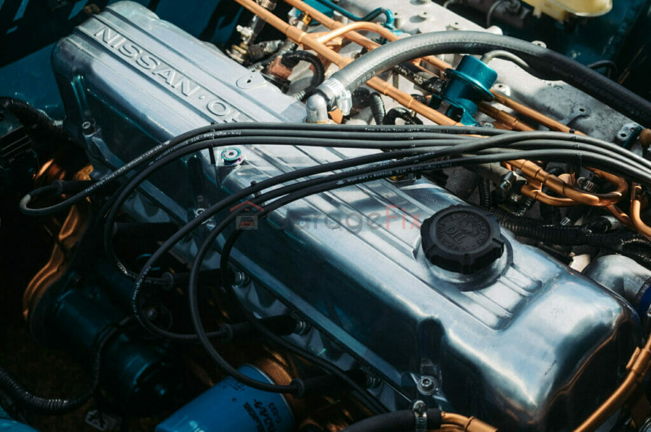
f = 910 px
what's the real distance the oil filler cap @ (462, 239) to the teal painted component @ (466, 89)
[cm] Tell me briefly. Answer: roughly 20.4 cm
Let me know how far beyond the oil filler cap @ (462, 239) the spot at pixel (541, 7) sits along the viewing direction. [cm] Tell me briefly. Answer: The gap is 41.9 cm.
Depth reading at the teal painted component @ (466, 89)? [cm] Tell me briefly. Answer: 89.1 cm, roughly.
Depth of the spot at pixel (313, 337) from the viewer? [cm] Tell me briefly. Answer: Somewhere near 84.7 cm.
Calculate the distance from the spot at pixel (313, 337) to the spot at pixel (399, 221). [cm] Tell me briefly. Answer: Around 14.5 cm, point to point.
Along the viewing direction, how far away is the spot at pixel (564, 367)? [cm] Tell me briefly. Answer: Roughly 70.3 cm.
